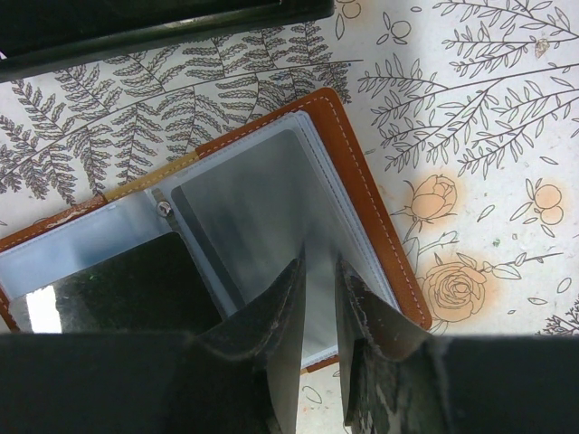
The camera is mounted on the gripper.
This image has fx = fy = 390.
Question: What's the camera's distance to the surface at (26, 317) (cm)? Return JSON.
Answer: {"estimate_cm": 16.0}

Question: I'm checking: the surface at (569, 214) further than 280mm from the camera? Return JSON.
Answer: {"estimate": false}

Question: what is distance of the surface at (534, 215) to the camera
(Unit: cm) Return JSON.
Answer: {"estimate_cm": 14.6}

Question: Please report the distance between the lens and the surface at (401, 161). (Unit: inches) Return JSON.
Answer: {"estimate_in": 5.9}

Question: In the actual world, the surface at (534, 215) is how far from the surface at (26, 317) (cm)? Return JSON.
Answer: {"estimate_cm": 20.3}

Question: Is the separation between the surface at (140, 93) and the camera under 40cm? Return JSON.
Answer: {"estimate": true}

